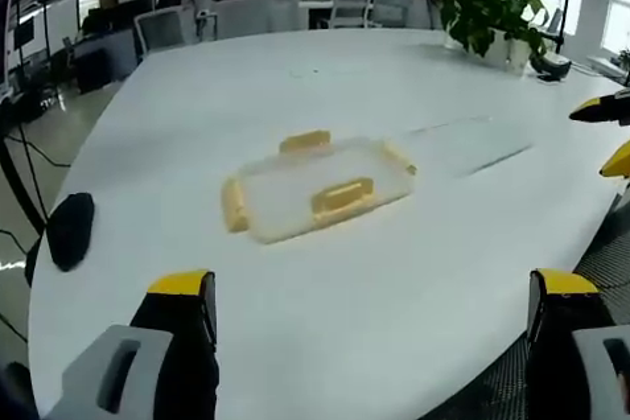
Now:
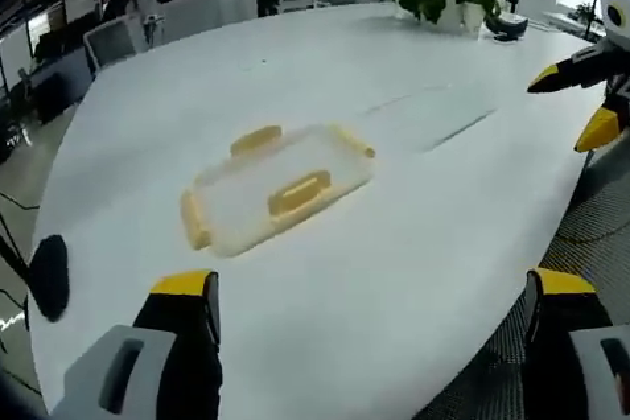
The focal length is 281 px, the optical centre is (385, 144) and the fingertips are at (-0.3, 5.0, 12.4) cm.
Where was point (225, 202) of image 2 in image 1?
[268, 193]
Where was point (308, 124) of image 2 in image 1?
[356, 135]
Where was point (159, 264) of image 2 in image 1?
[190, 240]
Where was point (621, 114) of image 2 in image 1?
out of view
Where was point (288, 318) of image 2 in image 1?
[312, 311]
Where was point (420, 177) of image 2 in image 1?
[457, 199]
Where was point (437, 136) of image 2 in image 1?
[476, 163]
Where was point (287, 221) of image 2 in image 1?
[328, 219]
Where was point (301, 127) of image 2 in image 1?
[349, 137]
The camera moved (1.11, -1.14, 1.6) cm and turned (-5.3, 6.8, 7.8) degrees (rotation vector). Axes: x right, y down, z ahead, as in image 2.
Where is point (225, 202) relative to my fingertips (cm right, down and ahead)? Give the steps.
Same point in image 1: (268, 193)
Lens distortion: too large to triangulate
Estimated depth: about 23.0 cm
Right of the camera: about -15.1 cm
Down from the camera: about 5.5 cm
From the fingertips = (right, down, depth) - fingertips = (-15.1, 5.5, 23.0) - (-0.3, 5.0, 12.4) = (-14.8, 0.5, 10.6) cm
Between the fingers? no
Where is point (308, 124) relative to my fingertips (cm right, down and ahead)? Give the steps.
Same point in image 1: (356, 135)
Lens distortion: too large to triangulate
Estimated depth: about 35.0 cm
Right of the camera: about -9.8 cm
Down from the camera: about -2.6 cm
From the fingertips = (right, down, depth) - fingertips = (-9.8, -2.6, 35.0) - (-0.3, 5.0, 12.4) = (-9.5, -7.6, 22.6) cm
Between the fingers? no
